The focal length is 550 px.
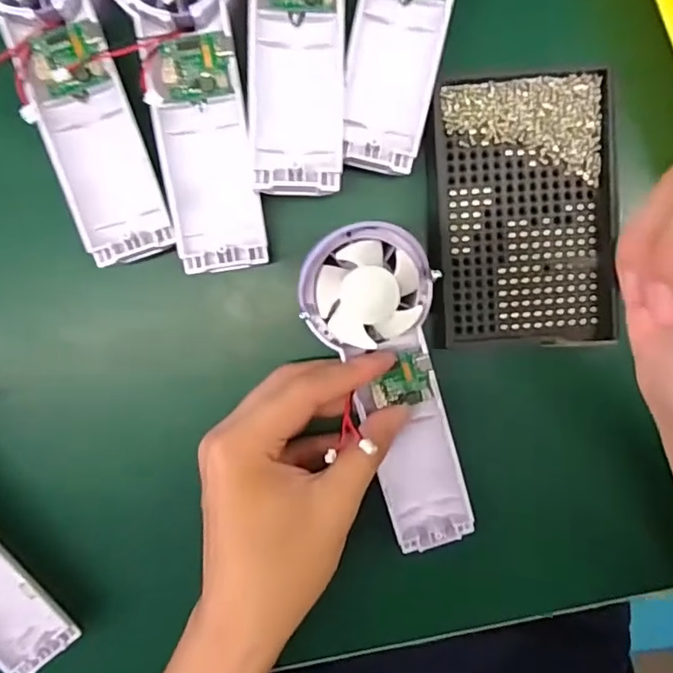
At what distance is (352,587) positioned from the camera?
1.138ft

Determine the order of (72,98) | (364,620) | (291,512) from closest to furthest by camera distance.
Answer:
1. (291,512)
2. (72,98)
3. (364,620)

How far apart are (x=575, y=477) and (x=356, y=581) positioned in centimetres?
15.2

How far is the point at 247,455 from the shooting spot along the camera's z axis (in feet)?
0.758

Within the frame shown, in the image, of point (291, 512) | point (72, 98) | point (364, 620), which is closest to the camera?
point (291, 512)

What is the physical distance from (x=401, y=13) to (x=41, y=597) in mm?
342

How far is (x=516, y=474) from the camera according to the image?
35.7cm

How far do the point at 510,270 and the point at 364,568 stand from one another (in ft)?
0.682

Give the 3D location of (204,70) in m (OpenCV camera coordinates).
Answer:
(-0.062, -0.125, 0.258)

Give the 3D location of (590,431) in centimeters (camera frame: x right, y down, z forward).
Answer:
(15.7, 5.9, 34.0)

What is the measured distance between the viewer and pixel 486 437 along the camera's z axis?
363 mm

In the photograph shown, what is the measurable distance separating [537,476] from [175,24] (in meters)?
0.327

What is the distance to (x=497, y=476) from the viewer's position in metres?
0.360

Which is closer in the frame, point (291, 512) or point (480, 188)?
point (291, 512)

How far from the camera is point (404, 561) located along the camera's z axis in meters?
0.357

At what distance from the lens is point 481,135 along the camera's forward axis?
0.909 feet

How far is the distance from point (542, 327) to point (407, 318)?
83 mm

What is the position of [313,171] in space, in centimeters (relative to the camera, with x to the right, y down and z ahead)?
(-1.0, -7.7, 25.6)

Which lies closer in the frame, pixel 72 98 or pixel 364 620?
pixel 72 98

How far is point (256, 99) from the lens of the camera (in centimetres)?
25.2

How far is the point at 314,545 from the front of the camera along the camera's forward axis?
0.788 ft
